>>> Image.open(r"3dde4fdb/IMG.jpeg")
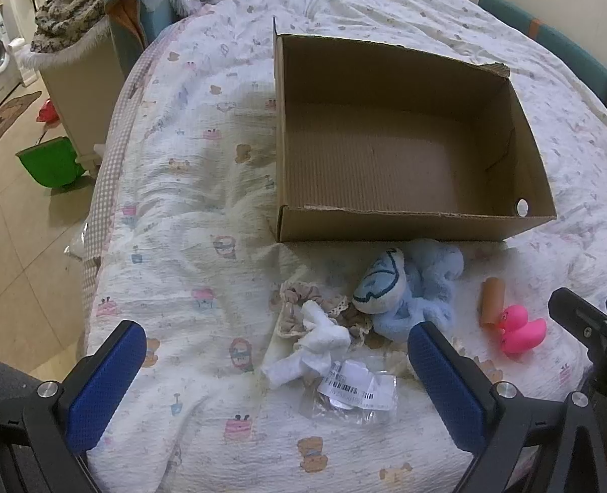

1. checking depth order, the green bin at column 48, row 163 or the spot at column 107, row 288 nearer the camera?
the spot at column 107, row 288
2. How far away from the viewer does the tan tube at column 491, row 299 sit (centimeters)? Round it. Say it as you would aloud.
twenty-six centimetres
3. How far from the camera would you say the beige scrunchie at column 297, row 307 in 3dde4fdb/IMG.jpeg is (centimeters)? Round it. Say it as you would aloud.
twenty-five centimetres
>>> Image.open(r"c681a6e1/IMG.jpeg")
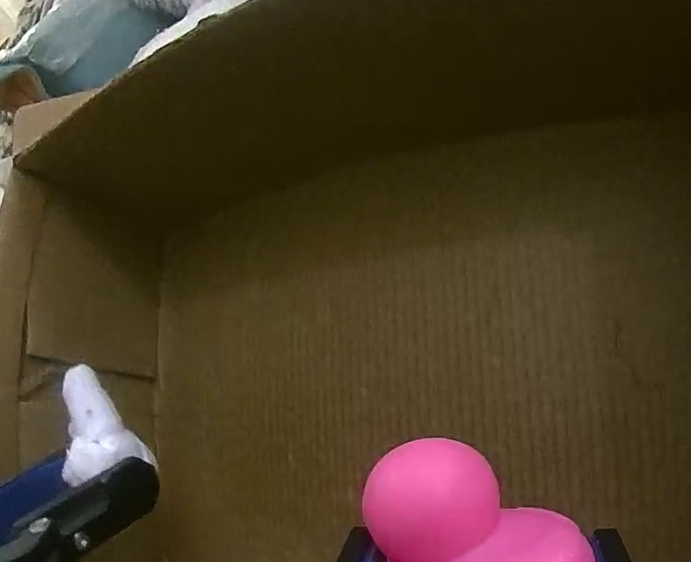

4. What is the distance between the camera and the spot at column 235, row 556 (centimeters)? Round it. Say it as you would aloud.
twenty-two centimetres
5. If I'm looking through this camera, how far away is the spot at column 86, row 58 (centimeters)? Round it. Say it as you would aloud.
fifty-two centimetres
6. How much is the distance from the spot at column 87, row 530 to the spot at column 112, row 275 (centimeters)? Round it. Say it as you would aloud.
fifteen centimetres
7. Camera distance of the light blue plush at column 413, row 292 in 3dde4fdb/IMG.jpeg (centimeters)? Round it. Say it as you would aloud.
twenty-four centimetres
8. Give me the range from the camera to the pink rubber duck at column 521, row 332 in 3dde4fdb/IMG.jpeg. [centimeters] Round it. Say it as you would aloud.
twenty-two centimetres
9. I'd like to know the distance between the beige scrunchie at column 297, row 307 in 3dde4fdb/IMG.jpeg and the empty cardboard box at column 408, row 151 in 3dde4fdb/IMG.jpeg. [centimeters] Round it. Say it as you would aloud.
twenty-three centimetres
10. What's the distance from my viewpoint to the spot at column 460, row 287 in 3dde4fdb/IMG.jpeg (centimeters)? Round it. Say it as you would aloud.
twenty-eight centimetres
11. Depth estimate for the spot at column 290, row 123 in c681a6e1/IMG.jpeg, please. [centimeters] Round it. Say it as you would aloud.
twenty-one centimetres
